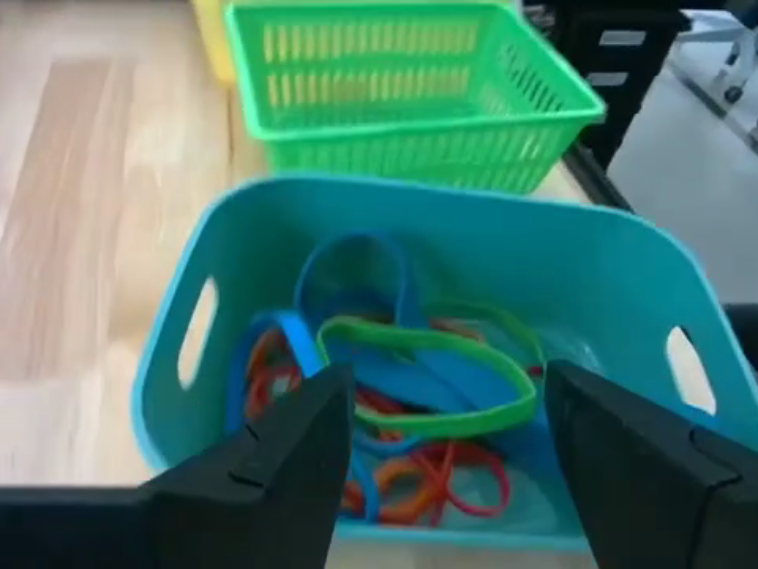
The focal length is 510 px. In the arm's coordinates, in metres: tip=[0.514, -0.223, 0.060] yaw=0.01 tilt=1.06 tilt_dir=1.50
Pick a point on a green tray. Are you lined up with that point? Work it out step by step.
Green tray: at (405, 92)
Spot straight below the gripper: (414, 474)
Gap right in the picture ≈ -0.004 m
Gap up in the picture ≈ 0.222 m
Picture right, in the arm's axes = (cos(yaw), sin(yaw)) = (cos(0.01), sin(0.01)) = (1.000, 0.010)
Picture up, in the arm's axes = (-sin(yaw), cos(yaw)) = (-0.010, 1.000)
Move = gap right × picture right + gap up × picture up = -0.004 × (1.000, 0.010) + 0.222 × (-0.010, 1.000) = (-0.006, 0.222) m
Target = tip + move = (0.514, -0.223) + (-0.006, 0.222) = (0.508, -0.001) m
Length of the move = √((-0.006)² + 0.222²) = 0.222 m
Lined up (within 0.02 m)? 0.222 ≥ 0.02, so no
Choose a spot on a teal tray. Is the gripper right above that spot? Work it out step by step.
Teal tray: at (597, 278)
Spot straight below the gripper: (414, 474)
Gap right in the picture ≈ 0.064 m
Gap up in the picture ≈ 0.065 m
Picture right, in the arm's axes = (cos(yaw), sin(yaw)) = (cos(0.01), sin(0.01)) = (1.000, 0.010)
Picture up, in the arm's axes = (-sin(yaw), cos(yaw)) = (-0.010, 1.000)
Move = gap right × picture right + gap up × picture up = 0.064 × (1.000, 0.010) + 0.065 × (-0.010, 1.000) = (0.063, 0.066) m
Target = tip + move = (0.514, -0.223) + (0.063, 0.066) = (0.577, -0.157) m
Length of the move = √(0.063² + 0.066²) = 0.091 m
Lined up (within 0.02 m)? 0.091 ≥ 0.02, so no
